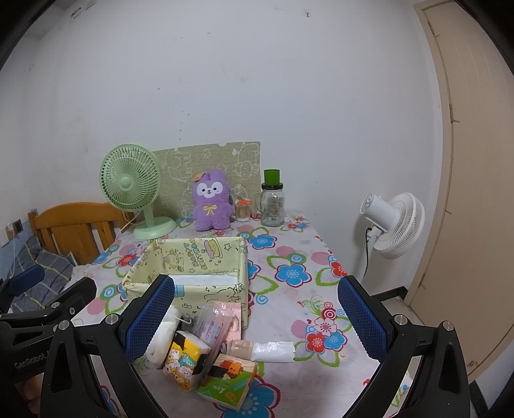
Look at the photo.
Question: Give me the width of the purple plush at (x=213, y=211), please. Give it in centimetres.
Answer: 12.7 cm

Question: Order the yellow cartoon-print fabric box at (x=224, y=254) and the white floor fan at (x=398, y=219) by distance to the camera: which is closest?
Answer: The yellow cartoon-print fabric box

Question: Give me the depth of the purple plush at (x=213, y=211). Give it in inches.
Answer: 25.5 in

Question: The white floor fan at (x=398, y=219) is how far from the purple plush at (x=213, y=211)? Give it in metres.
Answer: 0.704 m

